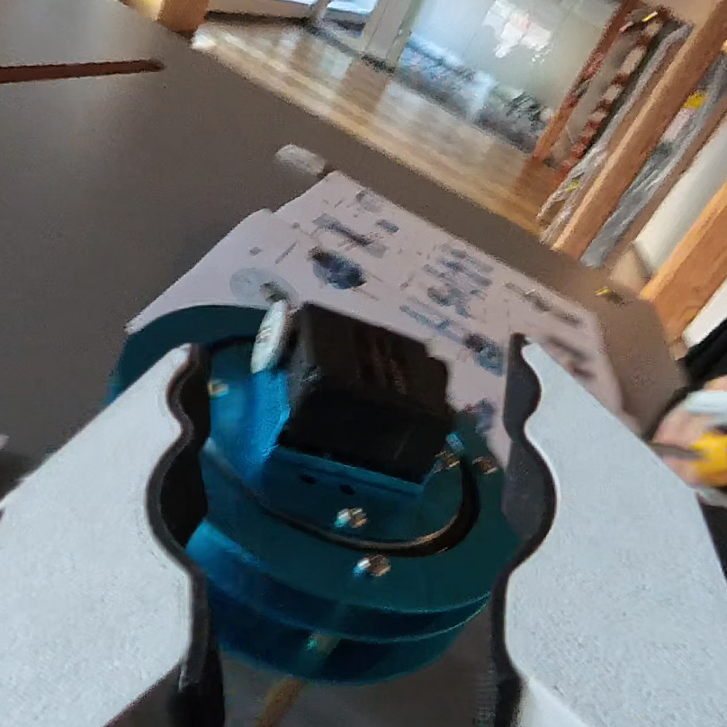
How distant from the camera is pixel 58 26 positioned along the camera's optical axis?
683 millimetres

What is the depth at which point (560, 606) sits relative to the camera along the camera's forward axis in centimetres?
7.6

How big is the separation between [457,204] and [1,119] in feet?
1.626

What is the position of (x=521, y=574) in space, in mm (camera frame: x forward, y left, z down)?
(81, -18, 24)

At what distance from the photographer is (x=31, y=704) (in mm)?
66

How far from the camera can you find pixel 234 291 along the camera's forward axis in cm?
39.4

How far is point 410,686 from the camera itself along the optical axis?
235 millimetres

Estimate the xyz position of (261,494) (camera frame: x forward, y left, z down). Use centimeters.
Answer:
(16.5, 2.3, 3.1)

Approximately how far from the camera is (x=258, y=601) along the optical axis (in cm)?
15.5

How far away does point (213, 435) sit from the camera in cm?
17.6

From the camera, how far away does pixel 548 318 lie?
0.629 metres

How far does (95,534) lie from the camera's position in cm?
8.6

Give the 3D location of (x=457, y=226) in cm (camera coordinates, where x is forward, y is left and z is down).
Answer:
(75.1, -9.7, -13.6)
